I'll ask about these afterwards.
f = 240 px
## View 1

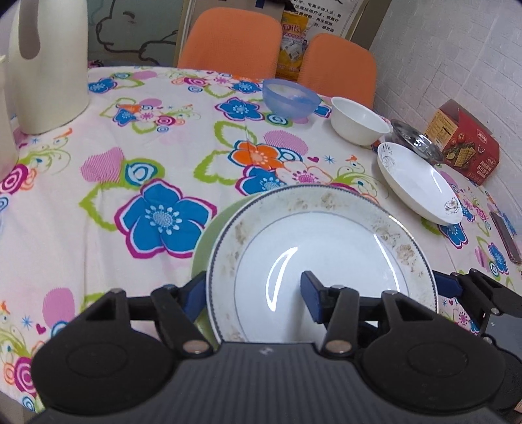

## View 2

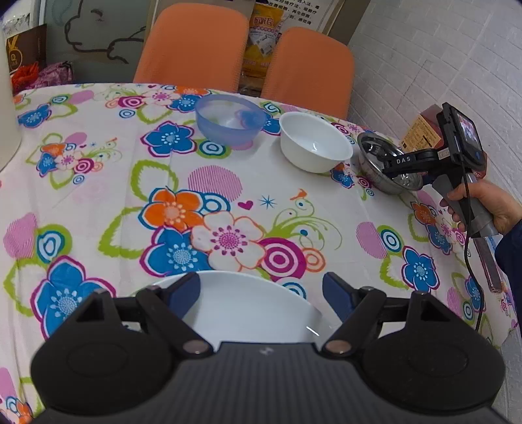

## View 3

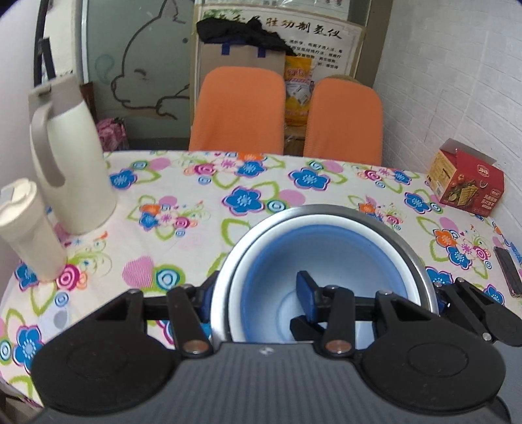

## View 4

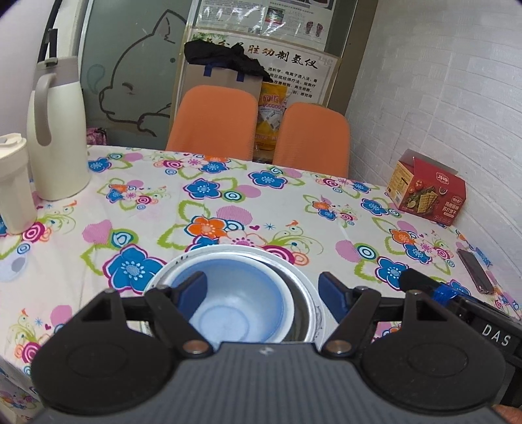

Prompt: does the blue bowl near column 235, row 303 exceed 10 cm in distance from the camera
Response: yep

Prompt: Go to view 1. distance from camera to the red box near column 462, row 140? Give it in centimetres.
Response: 46.3 cm

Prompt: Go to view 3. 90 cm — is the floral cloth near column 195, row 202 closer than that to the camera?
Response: yep

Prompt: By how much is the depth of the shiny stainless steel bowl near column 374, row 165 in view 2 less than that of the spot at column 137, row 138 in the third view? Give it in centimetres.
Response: 111.0 cm

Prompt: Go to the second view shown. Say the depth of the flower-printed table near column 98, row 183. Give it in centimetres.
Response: 21.9 cm

